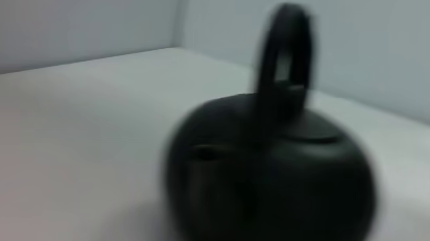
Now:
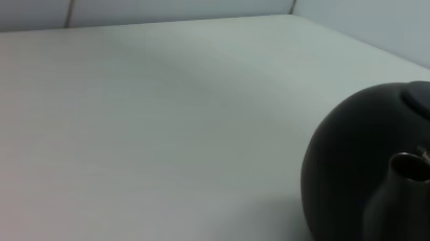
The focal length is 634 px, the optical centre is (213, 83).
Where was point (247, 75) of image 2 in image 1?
[131, 105]
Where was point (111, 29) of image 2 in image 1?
[3, 78]
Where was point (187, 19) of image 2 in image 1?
[76, 61]
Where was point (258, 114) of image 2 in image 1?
[139, 137]
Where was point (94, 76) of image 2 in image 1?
out of view
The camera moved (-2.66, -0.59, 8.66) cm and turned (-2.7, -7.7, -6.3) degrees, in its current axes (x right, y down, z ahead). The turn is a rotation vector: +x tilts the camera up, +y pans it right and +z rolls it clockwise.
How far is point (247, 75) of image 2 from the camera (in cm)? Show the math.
Same point in image 1: (131, 105)
Lens distortion: small
With the camera's turn undone = (131, 105) rotated by (2.7, 7.7, 6.3) degrees = (216, 71)
Disparity in x = 216 − 247 = -31 px
Pixels from centre = 216 − 213 = 3 px
Depth = (focal length × move right − pixels from centre × move ahead) ÷ disparity = (634 × (-2.66) − 3 × 8.66) ÷ (-31) = (-1686.44 − 25.98) ÷ (-31) = -1712.42 ÷ (-31) = 55.2 cm
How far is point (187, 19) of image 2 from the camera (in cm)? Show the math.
Same point in image 1: (76, 61)
Lens distortion: small
With the camera's turn undone = (76, 61) rotated by (2.7, 7.7, 6.3) degrees = (168, 22)
Disparity in x = 168 − 187 = -19 px
Pixels from centre = 168 − 213 = -45 px
Depth = (focal length × move right − pixels from centre × move ahead) ÷ disparity = (634 × (-2.66) − (-45) × 8.66) ÷ (-19) = (-1686.44 − (-389.7)) ÷ (-19) = -1296.74 ÷ (-19) = 68.2 cm
